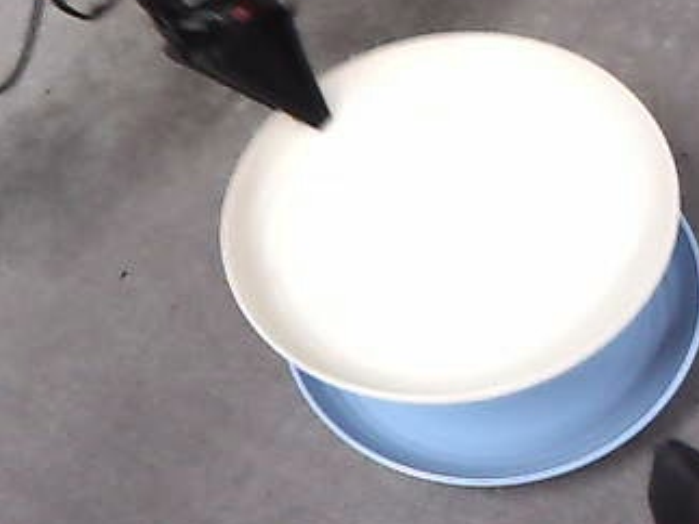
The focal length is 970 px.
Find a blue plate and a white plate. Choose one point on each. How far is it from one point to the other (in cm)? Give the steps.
Blue plate: pixel (578, 425), depth ≈ 43.6 cm
White plate: pixel (449, 211), depth ≈ 44.1 cm
Difference in the image plane ≈ 11.1 cm
Depth difference = 44.1 − 43.6 = 0.5 cm
Total distance = √(difference in the image plane² + depth difference²) = √(11.1² + 0.5²) = 11.1 cm
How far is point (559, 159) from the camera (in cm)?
43.0
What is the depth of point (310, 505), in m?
0.456
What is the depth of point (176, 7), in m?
0.416
